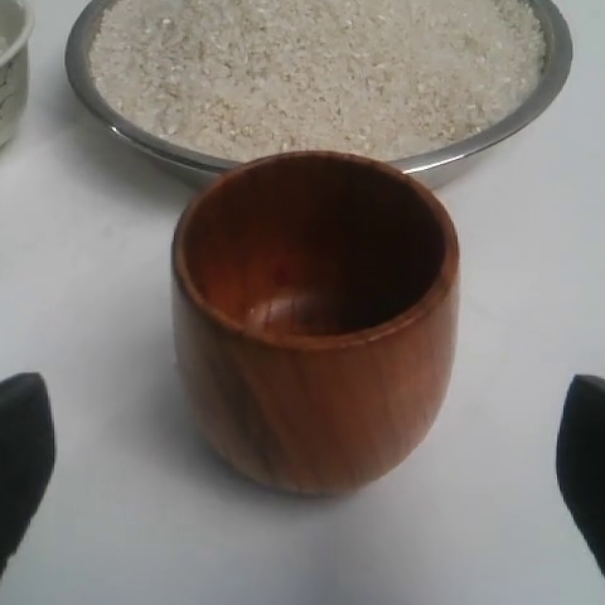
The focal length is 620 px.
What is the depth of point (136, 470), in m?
0.193
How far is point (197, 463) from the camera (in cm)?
19.4
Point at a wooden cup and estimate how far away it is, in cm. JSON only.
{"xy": [315, 259], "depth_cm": 19.4}
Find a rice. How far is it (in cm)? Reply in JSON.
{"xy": [240, 81], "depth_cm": 27.0}
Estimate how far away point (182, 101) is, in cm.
26.8
